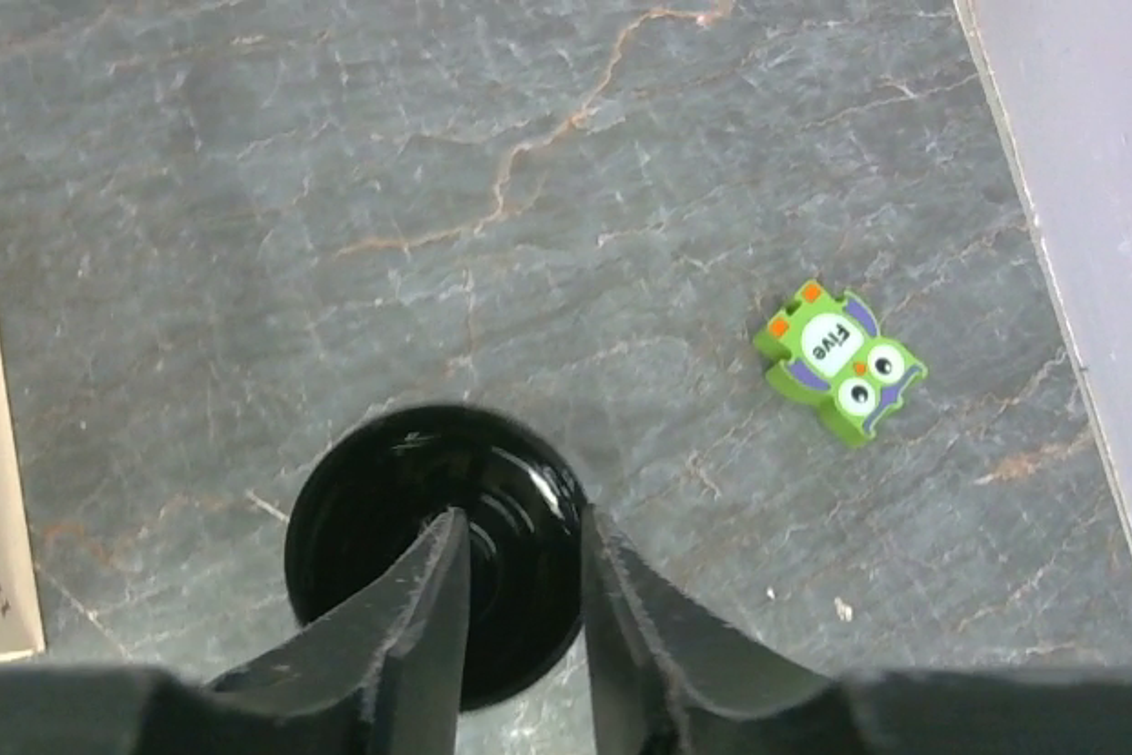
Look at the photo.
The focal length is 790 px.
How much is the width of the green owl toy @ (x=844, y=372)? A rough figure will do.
Approximately 3 inches.
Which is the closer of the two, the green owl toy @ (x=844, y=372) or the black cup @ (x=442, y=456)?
The black cup.
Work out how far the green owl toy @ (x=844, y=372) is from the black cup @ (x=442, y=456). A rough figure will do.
Approximately 8 inches.
